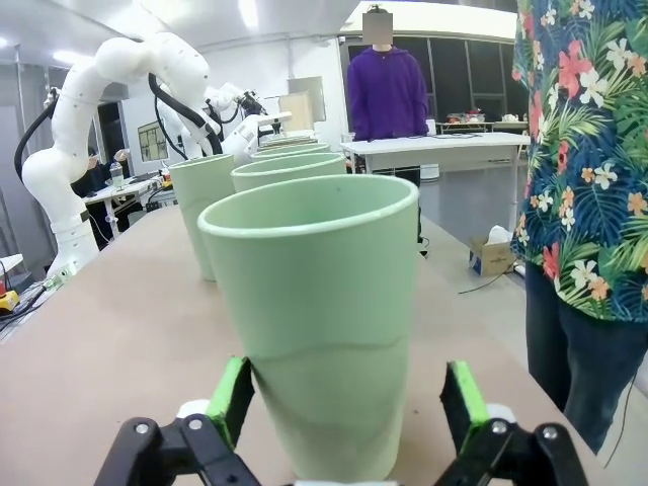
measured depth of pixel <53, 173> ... 27.3 inches
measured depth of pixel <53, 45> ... 108.1 inches
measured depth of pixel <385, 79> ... 83.1 inches
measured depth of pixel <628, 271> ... 14.0 inches
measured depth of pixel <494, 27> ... 199.6 inches
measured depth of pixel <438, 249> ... 107.6 inches
